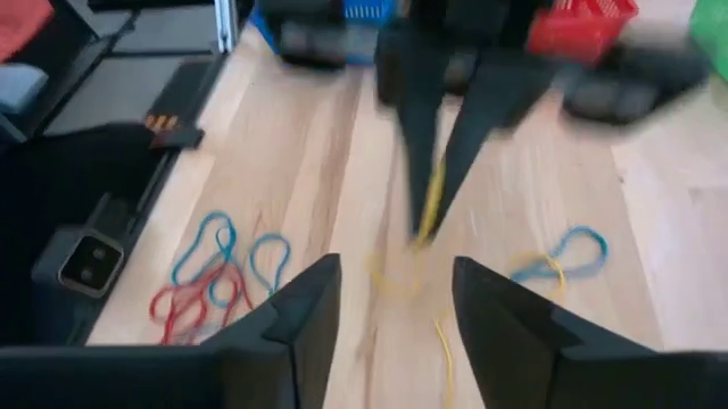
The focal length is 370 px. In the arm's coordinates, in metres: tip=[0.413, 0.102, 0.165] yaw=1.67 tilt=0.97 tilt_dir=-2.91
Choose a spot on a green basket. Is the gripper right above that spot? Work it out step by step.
Green basket: pixel (709, 21)
Spot straight below the gripper: (426, 374)
Gap right in the image: about 0.292 m
Gap up in the image: about 0.297 m
Image right, in the arm's axes = (cos(yaw), sin(yaw)) = (cos(1.67), sin(1.67)) = (-0.099, 0.995)
Image up, in the arm's axes = (-sin(yaw), cos(yaw)) = (-0.995, -0.099)
Move = gap right * image right + gap up * image up = 0.292 * (-0.099, 0.995) + 0.297 * (-0.995, -0.099) = (-0.324, 0.261) m
Goal = tip + move = (0.413, 0.102) + (-0.324, 0.261) = (0.089, 0.363) m
Distance to move = sqrt((-0.324)^2 + 0.261^2) = 0.416 m
Lined up (within 0.02 m)? 0.416 >= 0.02, so no
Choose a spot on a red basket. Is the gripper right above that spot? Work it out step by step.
Red basket: pixel (575, 28)
Spot straight below the gripper: (426, 374)
Gap right in the image: about 0.164 m
Gap up in the image: about 0.283 m
Image right, in the arm's axes = (cos(yaw), sin(yaw)) = (cos(1.67), sin(1.67)) = (-0.099, 0.995)
Image up, in the arm's axes = (-sin(yaw), cos(yaw)) = (-0.995, -0.099)
Move = gap right * image right + gap up * image up = 0.164 * (-0.099, 0.995) + 0.283 * (-0.995, -0.099) = (-0.298, 0.135) m
Goal = tip + move = (0.413, 0.102) + (-0.298, 0.135) = (0.115, 0.237) m
Distance to move = sqrt((-0.298)^2 + 0.135^2) = 0.327 m
Lined up (within 0.02 m)? 0.327 >= 0.02, so no
